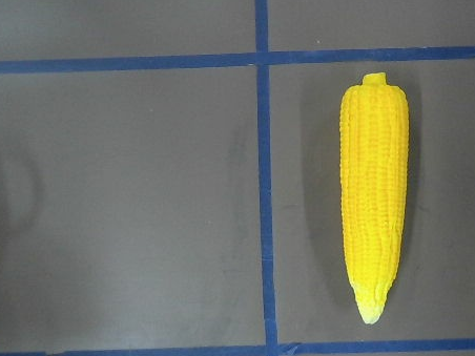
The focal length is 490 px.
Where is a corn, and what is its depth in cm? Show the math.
Pixel: (374, 108)
Edge pixels: (374, 74), (374, 322)
Size in the image = 322 - 74 = 248 px
Actual size: about 19.0 cm
Depth = focal length * actual size / size in the image = 490 * 19.0 / 248 = 37.5 cm
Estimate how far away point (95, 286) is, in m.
0.408
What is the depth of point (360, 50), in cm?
38.9
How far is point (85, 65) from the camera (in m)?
0.388
